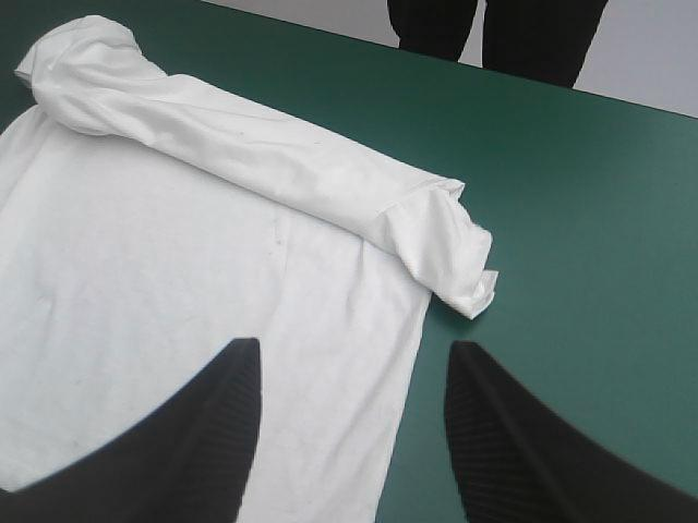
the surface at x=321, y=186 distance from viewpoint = 53.3 cm
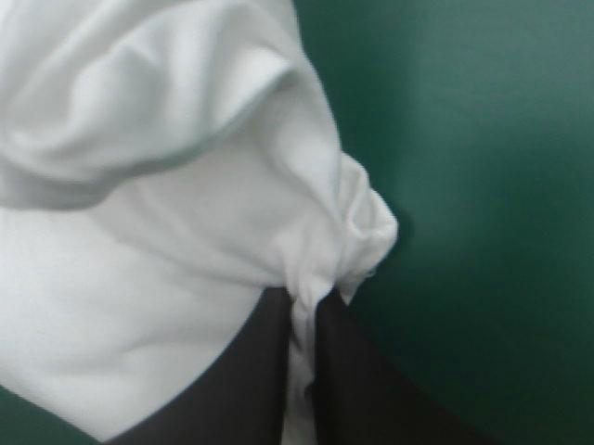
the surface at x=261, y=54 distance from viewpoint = 10.2 cm
